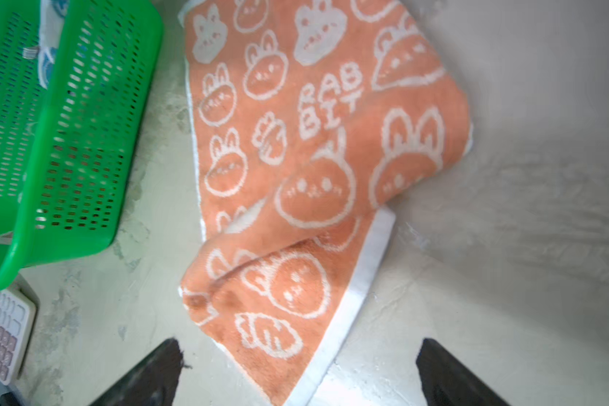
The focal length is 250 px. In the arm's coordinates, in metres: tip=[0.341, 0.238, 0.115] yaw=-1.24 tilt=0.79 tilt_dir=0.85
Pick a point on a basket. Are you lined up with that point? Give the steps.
Basket: at (44, 146)
Going straight down, the gripper lands at: (354, 315)
Offset right in the image: about -0.246 m
Offset up in the image: about 0.130 m
Image right, in the arm's axes = (cos(yaw), sin(yaw)) = (cos(-1.24), sin(-1.24)) = (0.325, -0.946)
Image up, in the arm's axes = (-sin(yaw), cos(yaw)) = (0.946, 0.325)
Move = offset right * image right + offset up * image up = -0.246 * (0.325, -0.946) + 0.130 * (0.946, 0.325) = (0.043, 0.275) m
Target = tip + move = (0.341, 0.238) + (0.043, 0.275) = (0.384, 0.513) m
Length of the move = sqrt(0.043^2 + 0.275^2) = 0.278 m
Lined up (within 0.02 m)? 0.278 >= 0.02, so no
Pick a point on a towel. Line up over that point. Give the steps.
Towel: at (329, 105)
Going straight down, the gripper lands at: (354, 315)
Offset right in the image: about -0.012 m
Offset up in the image: about 0.156 m
Image right, in the arm's axes = (cos(yaw), sin(yaw)) = (cos(-1.24), sin(-1.24)) = (0.325, -0.946)
Image up, in the arm's axes = (-sin(yaw), cos(yaw)) = (0.946, 0.325)
Move = offset right * image right + offset up * image up = -0.012 * (0.325, -0.946) + 0.156 * (0.946, 0.325) = (0.144, 0.062) m
Target = tip + move = (0.341, 0.238) + (0.144, 0.062) = (0.485, 0.300) m
Length of the move = sqrt(0.144^2 + 0.062^2) = 0.157 m
Lined up to begin with (within 0.02 m)? 0.157 >= 0.02, so no
